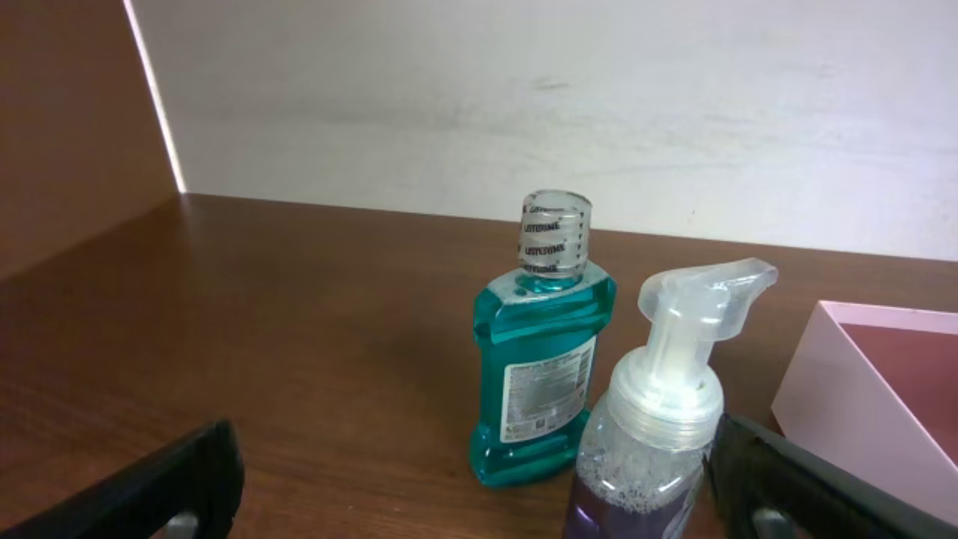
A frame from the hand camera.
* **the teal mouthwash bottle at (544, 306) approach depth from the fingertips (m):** 0.125
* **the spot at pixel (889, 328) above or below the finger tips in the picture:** above
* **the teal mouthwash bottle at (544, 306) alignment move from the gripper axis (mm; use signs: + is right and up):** (30, -42)
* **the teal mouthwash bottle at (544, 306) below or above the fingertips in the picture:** above
